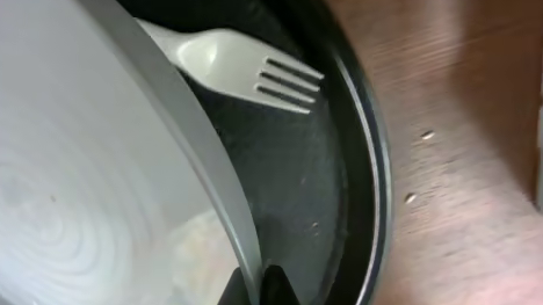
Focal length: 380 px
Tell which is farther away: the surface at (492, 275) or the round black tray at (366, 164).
The surface at (492, 275)
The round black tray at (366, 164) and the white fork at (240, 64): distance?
~76 millimetres
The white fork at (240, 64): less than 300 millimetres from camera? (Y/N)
Y
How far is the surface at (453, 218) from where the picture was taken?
~213 millimetres
